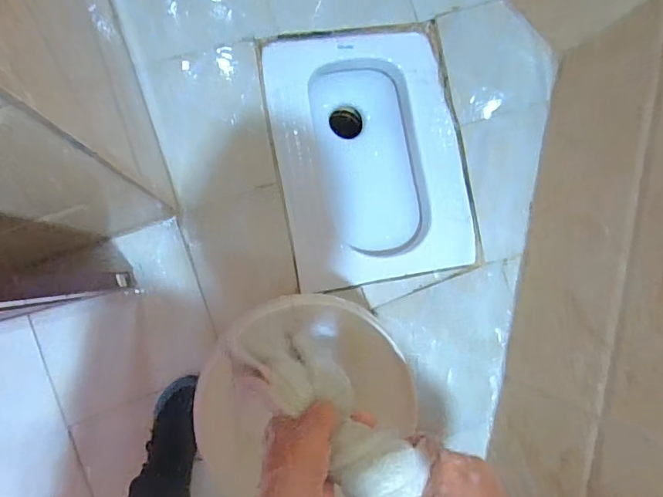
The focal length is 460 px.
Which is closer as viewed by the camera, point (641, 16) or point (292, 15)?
point (641, 16)

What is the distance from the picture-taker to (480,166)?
0.984 meters

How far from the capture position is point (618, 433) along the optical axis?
0.650 meters

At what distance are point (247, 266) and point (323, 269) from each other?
0.148 metres

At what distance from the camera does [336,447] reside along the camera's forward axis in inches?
14.58

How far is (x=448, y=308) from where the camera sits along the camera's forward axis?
956 millimetres

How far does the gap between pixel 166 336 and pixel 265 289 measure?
0.205 metres

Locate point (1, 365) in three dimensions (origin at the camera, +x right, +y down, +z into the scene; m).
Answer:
(-0.591, 0.209, 0.829)

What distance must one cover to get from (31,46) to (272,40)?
0.638 m

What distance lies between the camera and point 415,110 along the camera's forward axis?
97.3 centimetres

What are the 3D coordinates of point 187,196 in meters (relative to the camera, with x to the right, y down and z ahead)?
(-0.272, -0.099, 0.878)

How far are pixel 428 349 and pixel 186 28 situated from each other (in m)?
0.792

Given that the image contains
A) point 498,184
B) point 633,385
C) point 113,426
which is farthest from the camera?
point 498,184

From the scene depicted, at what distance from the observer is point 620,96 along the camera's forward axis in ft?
2.606

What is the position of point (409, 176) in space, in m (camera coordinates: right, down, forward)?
(0.176, -0.163, 1.045)

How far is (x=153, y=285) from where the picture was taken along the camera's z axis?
867 mm

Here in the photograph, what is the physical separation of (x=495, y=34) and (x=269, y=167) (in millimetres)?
555

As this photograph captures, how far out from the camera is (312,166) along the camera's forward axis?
93.4 cm

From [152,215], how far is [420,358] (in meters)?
0.593

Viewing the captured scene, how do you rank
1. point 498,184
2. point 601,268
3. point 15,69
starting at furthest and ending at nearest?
point 498,184 → point 601,268 → point 15,69

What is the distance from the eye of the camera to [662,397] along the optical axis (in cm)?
59.0

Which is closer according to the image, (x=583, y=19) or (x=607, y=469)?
(x=607, y=469)

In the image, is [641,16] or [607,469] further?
[641,16]
